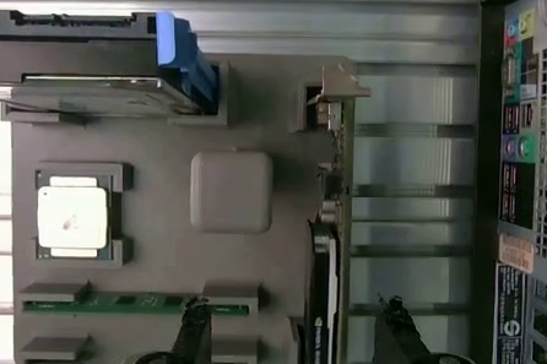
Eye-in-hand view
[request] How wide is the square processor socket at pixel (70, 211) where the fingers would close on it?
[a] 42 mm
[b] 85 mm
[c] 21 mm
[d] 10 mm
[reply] a
